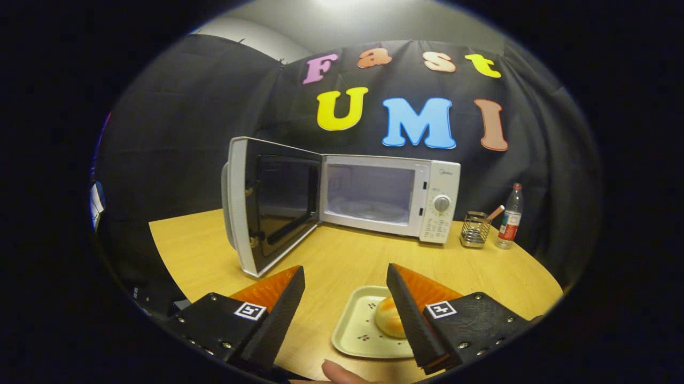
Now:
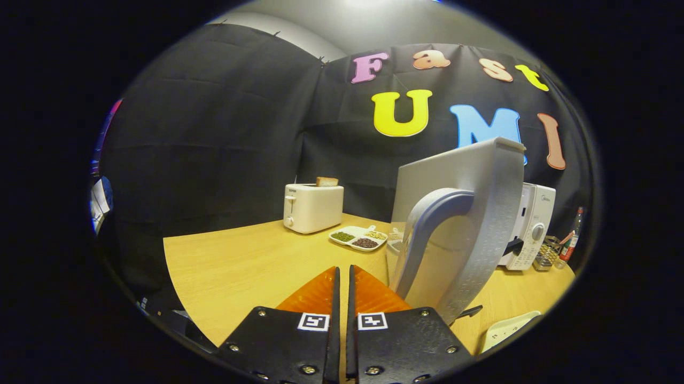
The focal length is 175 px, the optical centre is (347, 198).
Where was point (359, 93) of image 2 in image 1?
[307, 93]
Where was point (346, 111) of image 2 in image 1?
[295, 110]
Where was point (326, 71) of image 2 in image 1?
[283, 73]
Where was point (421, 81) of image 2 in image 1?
[361, 79]
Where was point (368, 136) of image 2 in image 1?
[312, 131]
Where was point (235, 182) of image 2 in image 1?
[204, 177]
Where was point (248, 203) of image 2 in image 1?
[215, 194]
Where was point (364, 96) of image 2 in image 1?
[311, 95]
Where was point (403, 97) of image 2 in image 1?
[343, 95]
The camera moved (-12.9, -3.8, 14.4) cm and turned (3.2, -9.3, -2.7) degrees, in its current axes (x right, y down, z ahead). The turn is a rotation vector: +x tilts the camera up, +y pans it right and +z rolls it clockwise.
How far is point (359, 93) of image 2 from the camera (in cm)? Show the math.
In image 1: (307, 93)
Lens distortion: too large to triangulate
Depth by eye ≈ 79.2 cm
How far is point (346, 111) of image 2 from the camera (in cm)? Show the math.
In image 1: (295, 110)
Lens distortion: too large to triangulate
Depth by eye ≈ 82.7 cm
